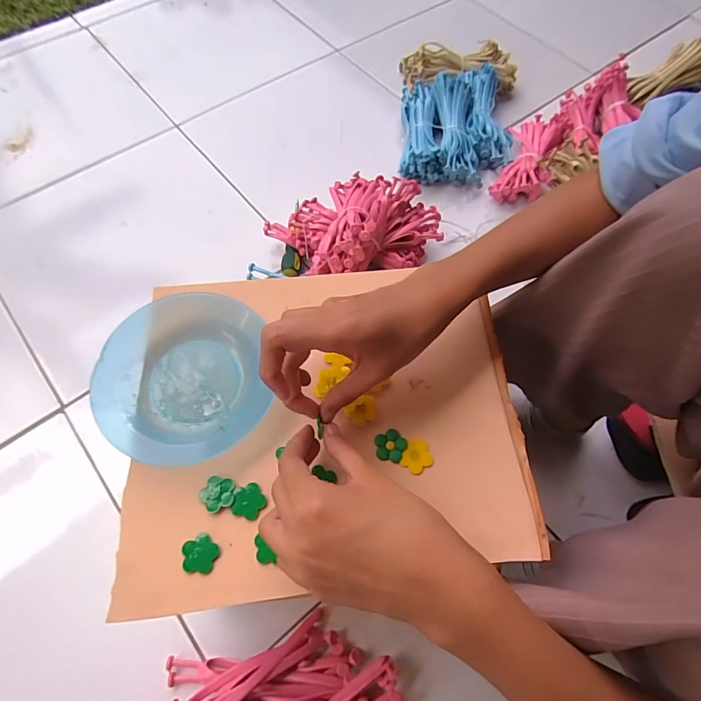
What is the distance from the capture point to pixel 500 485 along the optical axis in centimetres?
29.5

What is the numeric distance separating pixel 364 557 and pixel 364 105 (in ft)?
3.185

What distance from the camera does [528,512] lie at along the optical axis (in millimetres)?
285

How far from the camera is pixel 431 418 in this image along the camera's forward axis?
1.033 feet

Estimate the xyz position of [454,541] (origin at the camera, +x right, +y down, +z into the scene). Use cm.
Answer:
(5.2, 9.5, 20.4)

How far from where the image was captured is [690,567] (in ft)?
0.583

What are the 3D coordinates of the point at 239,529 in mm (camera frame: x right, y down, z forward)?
(-75, 121, 276)

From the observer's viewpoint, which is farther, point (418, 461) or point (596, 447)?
point (596, 447)

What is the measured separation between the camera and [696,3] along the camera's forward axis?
4.935 ft

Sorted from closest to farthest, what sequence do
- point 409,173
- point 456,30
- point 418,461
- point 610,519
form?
point 418,461 → point 610,519 → point 409,173 → point 456,30

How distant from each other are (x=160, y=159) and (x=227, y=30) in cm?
44.9

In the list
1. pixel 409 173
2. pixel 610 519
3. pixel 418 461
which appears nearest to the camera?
pixel 418 461

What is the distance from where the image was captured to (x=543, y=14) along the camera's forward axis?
1.264 meters

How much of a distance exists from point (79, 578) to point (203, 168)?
0.639 m

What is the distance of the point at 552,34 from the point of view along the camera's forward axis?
4.450 ft

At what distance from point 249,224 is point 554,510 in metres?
0.622

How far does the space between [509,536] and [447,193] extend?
24.81 inches

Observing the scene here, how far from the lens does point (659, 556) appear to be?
0.646 ft

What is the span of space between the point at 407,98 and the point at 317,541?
0.797 m

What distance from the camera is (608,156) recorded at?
0.972 feet

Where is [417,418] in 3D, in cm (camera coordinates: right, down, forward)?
(5.1, 5.2, 31.4)

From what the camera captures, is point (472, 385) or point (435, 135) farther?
point (435, 135)

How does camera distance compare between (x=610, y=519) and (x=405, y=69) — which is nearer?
(x=610, y=519)
